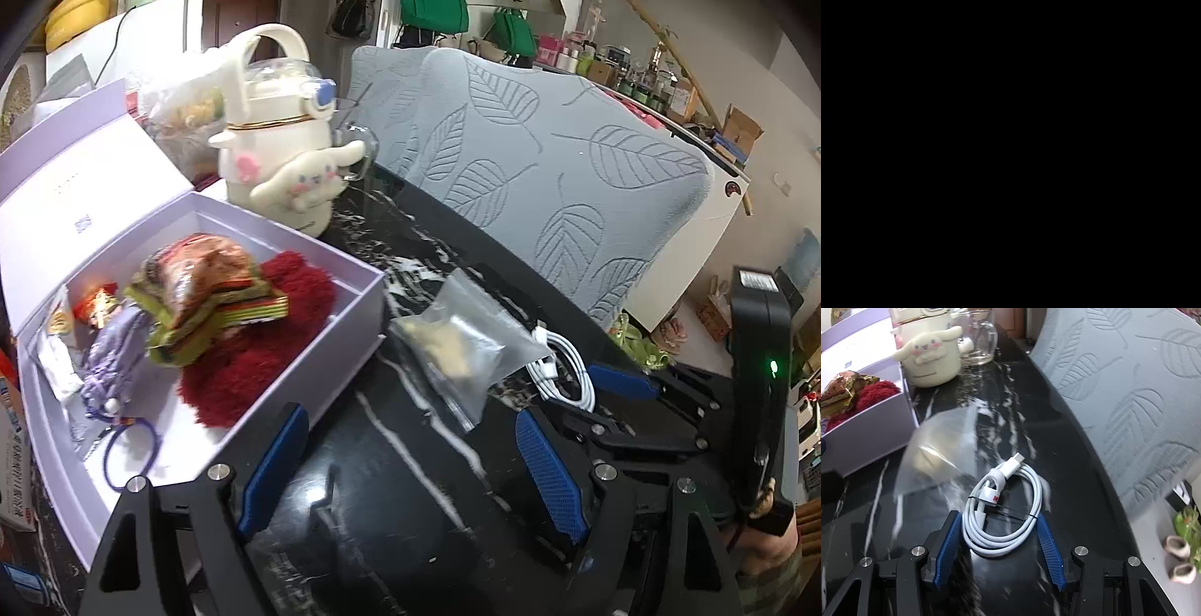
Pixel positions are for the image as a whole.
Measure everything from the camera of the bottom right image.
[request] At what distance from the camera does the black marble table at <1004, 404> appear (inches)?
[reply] It's 8.8 in away.
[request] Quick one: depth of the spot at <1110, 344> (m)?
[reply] Maybe 0.239 m.
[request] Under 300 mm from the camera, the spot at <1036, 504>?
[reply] Yep
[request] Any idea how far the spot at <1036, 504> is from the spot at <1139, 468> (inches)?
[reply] That's roughly 6.4 in.
